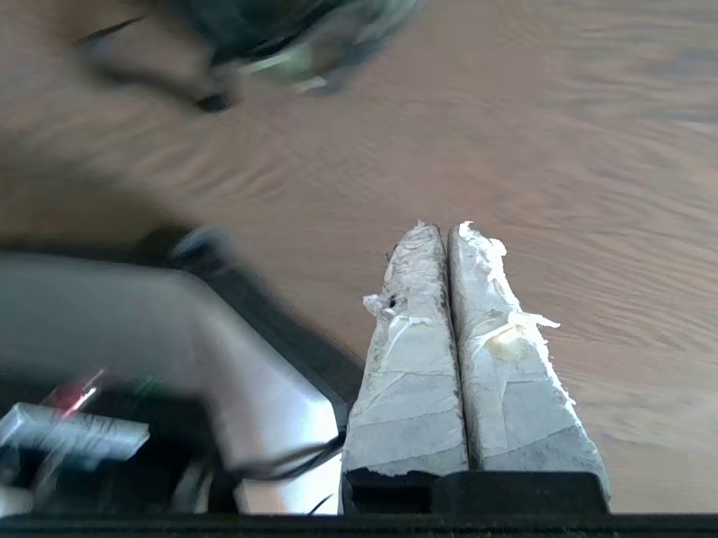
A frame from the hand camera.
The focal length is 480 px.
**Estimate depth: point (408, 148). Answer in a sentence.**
It's roughly 22.2 in from the lens.

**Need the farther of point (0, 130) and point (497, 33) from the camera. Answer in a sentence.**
That's point (0, 130).

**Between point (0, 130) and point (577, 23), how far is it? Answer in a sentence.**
The distance is about 28.8 in.

